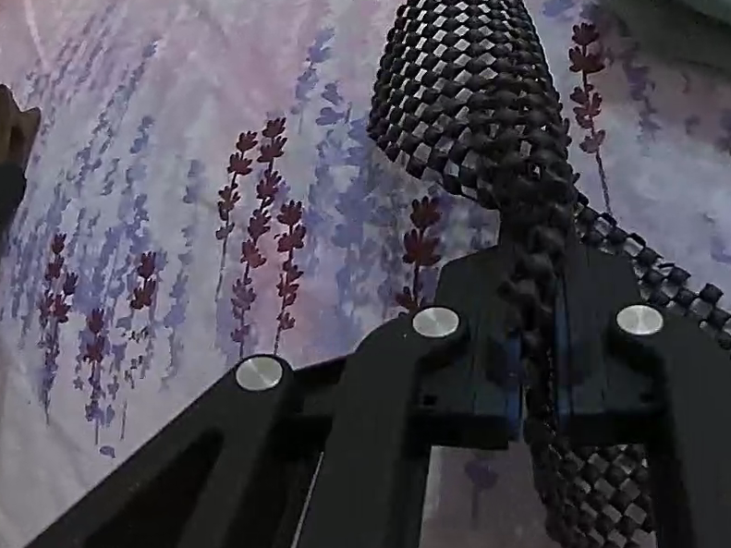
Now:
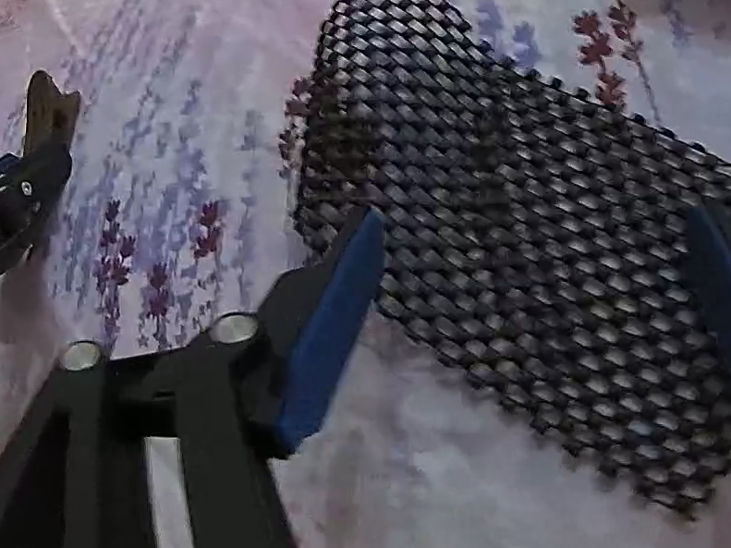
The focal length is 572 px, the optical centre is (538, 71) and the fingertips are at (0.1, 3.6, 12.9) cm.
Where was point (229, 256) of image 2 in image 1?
[162, 313]
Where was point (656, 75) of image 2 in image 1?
[615, 173]
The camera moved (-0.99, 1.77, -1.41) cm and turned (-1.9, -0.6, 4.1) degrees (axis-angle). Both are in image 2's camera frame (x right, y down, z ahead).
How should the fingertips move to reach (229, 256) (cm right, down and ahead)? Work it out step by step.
Match in image 1: (162, 313)
Lens distortion: too large to triangulate
Depth by eye ≈ 14.2 cm
Right of the camera ≈ -9.0 cm
Down from the camera ≈ 5.4 cm
From the fingertips = (right, down, depth) − fingertips = (-9.0, 5.4, 14.2) − (0.1, 3.6, 12.9) = (-9.1, 1.8, 1.3) cm
Between the fingers? no
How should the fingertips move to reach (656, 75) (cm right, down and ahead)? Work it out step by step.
Match in image 1: (615, 173)
Lens distortion: small
Without the rotation = (615, 173) rotated by (1.9, 0.6, -4.1) degrees = (627, 148)
Shift in y = 148 − 75 = 73 px
Pixels from centre = 148 − 71 = 77 px
Depth = (focal length × move down − pixels from centre × move ahead) ÷ shift = (572 × 1.77 − 77 × (-1.41)) ÷ 73 = (1012.44 − (-108.57)) ÷ 73 = 1121.01 ÷ 73 = 15.4 cm
Right of the camera = (x − centre x) × depth ÷ focal length = (656 − 538) × 15.4 ÷ 572 = 3.2 cm
Down from the camera = (y − centre y) × depth ÷ focal length = (75 − 71) × 15.4 ÷ 572 = 0.1 cm
From the fingertips = (right, down, depth) − fingertips = (3.2, 0.1, 15.4) − (0.1, 3.6, 12.9) = (3.1, -3.5, 2.5) cm
Between the fingers? no
